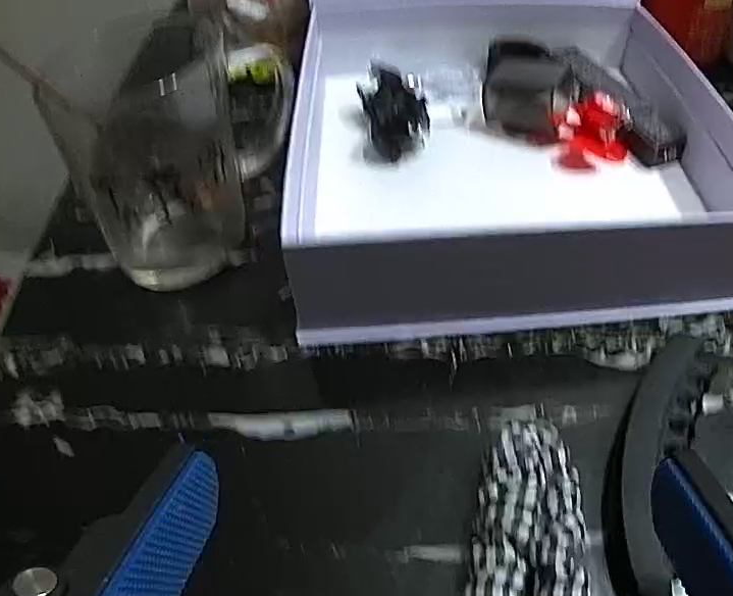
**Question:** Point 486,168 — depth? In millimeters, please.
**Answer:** 341 mm

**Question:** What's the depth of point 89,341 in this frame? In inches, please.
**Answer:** 11.2 in

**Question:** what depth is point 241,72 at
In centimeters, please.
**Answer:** 41.6 cm

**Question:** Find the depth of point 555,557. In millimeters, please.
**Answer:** 182 mm

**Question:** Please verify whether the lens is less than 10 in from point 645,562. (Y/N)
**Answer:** Y

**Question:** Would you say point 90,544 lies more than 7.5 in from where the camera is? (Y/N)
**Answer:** N

